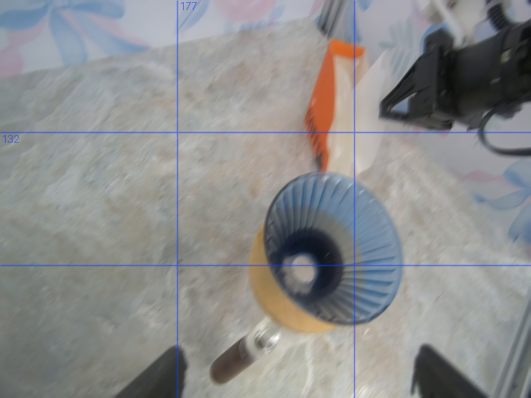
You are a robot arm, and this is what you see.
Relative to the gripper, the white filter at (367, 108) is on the right.
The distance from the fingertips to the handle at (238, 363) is 124 millimetres.
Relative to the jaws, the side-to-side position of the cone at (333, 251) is 30 millimetres to the right.
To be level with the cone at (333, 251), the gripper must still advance 116 millimetres.
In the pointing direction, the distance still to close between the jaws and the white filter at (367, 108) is 295 millimetres.
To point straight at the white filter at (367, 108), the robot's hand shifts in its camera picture up.
